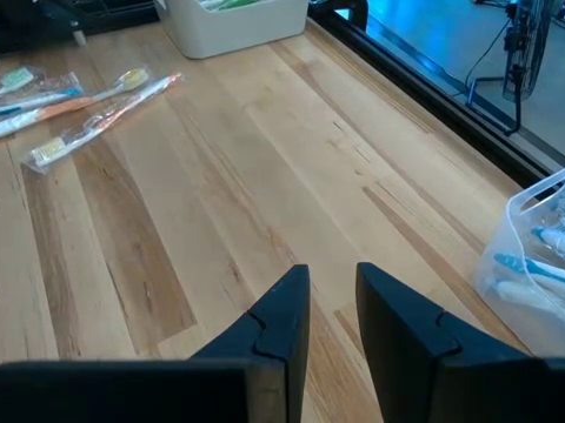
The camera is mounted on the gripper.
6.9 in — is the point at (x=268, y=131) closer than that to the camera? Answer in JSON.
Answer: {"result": false}
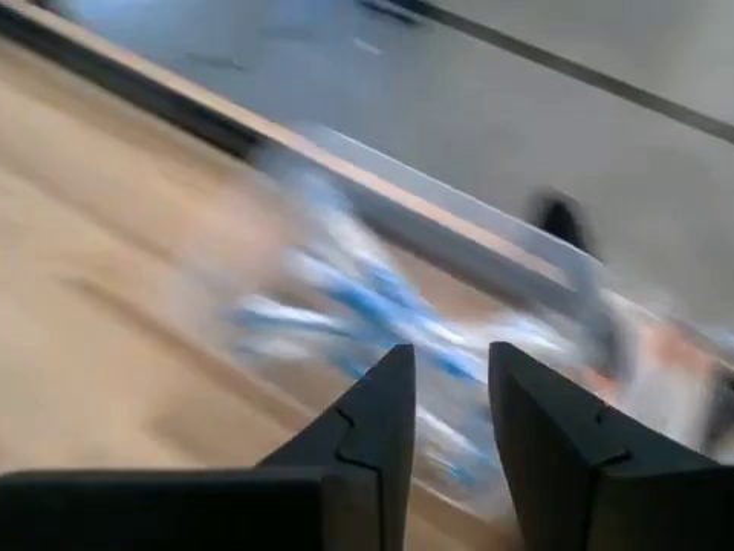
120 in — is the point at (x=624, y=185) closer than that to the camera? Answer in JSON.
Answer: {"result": true}
